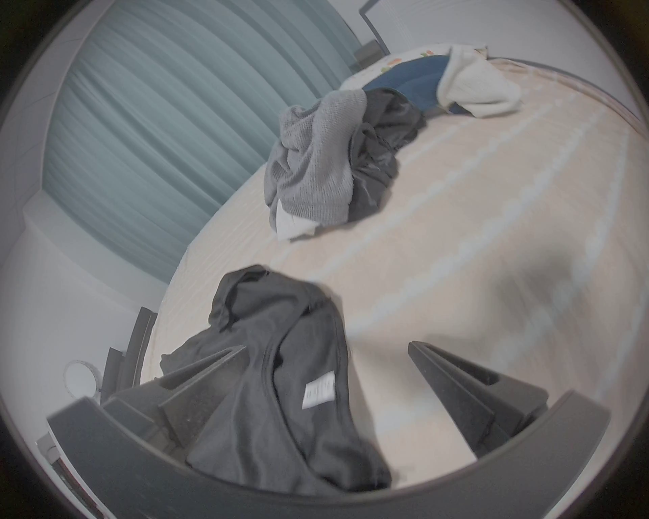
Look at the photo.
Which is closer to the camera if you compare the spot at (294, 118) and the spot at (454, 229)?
the spot at (454, 229)

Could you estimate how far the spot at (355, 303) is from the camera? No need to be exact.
15 cm

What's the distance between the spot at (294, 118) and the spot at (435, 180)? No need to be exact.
19 cm

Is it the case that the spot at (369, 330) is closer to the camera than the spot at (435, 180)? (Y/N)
Y

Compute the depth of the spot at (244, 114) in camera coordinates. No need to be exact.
97 cm

